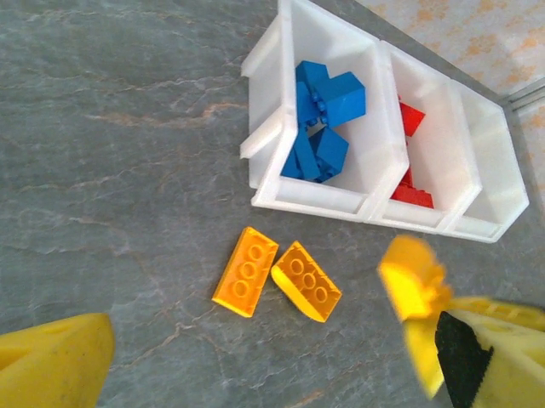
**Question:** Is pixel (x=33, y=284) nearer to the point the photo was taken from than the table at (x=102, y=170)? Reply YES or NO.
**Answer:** YES

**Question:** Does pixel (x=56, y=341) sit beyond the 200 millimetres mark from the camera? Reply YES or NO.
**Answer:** NO

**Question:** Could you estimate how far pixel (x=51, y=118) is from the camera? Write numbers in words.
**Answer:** Two hundred thirty-one millimetres

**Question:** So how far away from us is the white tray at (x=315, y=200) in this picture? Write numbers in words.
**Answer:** Two hundred eighty-four millimetres

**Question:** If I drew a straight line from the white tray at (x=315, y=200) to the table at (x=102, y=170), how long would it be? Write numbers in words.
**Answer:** One hundred sixty-six millimetres

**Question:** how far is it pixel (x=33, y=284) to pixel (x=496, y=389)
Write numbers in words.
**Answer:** Two hundred thirty millimetres

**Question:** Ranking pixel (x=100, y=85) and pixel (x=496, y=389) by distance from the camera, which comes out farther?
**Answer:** Pixel (x=100, y=85)

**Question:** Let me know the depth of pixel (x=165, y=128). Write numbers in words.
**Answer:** Two hundred seventy-four millimetres

